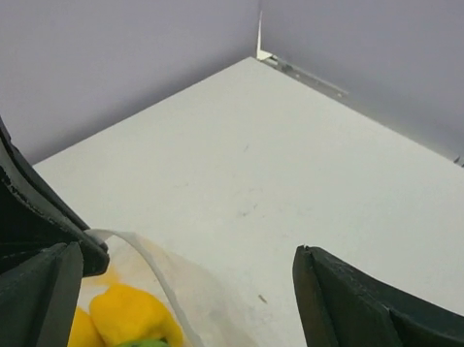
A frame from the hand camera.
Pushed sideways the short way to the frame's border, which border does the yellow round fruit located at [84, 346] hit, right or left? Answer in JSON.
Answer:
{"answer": "left"}
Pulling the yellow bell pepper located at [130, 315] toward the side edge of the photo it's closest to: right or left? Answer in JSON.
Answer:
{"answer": "left"}
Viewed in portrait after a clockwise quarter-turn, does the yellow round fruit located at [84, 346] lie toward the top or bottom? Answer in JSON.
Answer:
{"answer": "top"}
